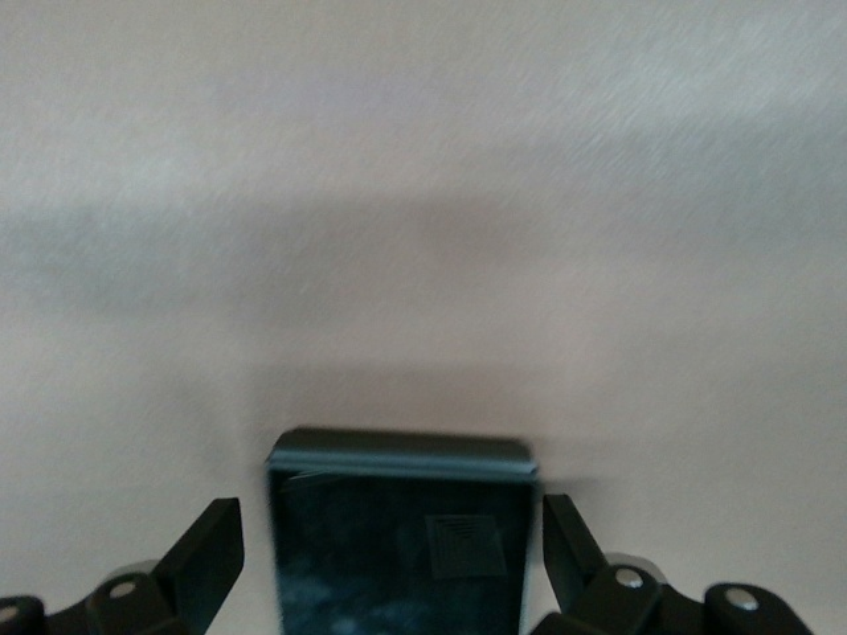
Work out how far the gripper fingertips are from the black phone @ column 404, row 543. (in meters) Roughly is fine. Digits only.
0.03
